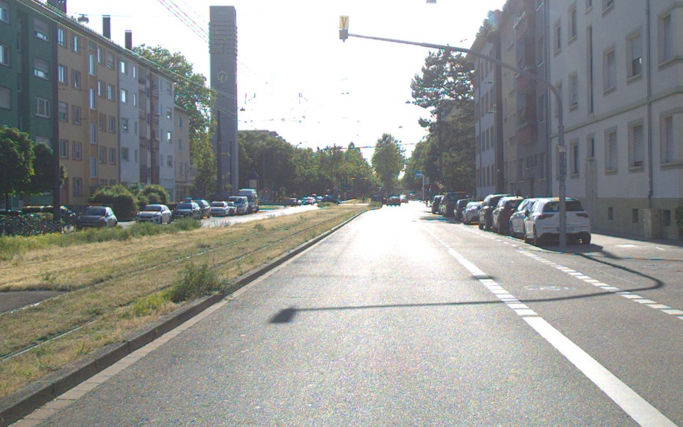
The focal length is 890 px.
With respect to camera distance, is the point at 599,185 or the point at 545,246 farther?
the point at 599,185

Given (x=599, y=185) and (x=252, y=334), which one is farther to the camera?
(x=599, y=185)

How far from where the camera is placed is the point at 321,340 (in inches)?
385

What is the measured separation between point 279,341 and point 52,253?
52.8 feet

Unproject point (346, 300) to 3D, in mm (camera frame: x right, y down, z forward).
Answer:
(84, 1237, 13299)

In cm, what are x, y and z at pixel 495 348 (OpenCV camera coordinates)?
(158, 132, 904)

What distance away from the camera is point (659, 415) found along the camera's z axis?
20.1 ft

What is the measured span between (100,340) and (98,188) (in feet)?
224

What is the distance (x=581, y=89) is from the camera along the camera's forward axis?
1596 inches

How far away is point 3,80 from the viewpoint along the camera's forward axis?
6205 cm

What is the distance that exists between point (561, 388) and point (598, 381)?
41 cm

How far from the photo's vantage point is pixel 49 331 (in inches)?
415

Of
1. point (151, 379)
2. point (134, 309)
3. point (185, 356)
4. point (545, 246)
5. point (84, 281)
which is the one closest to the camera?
point (151, 379)

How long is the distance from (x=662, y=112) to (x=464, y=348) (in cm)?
2196

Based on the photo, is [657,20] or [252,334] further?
[657,20]

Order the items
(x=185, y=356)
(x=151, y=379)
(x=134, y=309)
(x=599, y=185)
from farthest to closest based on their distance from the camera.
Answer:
(x=599, y=185), (x=134, y=309), (x=185, y=356), (x=151, y=379)

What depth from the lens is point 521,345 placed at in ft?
29.9

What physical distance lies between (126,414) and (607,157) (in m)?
32.2

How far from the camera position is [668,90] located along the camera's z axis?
90.6 ft

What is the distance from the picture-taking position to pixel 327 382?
758cm

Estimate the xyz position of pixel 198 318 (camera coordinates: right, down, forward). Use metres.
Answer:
(-1.86, 1.30, 11.83)

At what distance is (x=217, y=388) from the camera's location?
24.1ft

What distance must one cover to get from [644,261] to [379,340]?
1228 cm
